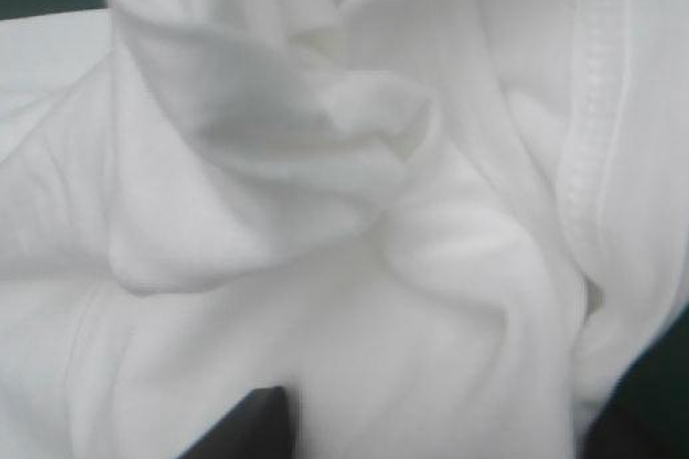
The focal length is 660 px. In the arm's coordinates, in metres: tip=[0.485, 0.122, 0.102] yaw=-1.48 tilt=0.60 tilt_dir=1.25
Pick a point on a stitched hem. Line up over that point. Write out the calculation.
Stitched hem: pixel (595, 147)
Where the gripper would land: (421, 434)
Gap right in the image ≈ 0.026 m
Gap up in the image ≈ 0.054 m
Image right, in the arm's axes = (cos(yaw), sin(yaw)) = (cos(-1.48), sin(-1.48)) = (0.091, -0.996)
Image up, in the arm's axes = (-sin(yaw), cos(yaw)) = (0.996, 0.091)
Move = gap right × image right + gap up × image up = 0.026 × (0.091, -0.996) + 0.054 × (0.996, 0.091) = (0.056, -0.021) m
New position = tip + move = (0.485, 0.122) + (0.056, -0.021) = (0.541, 0.101) m
Length of the move = √(0.056² + (-0.021)²) = 0.060 m
Lined up before the move (within 0.02 m)? 0.060 ≥ 0.02, so no
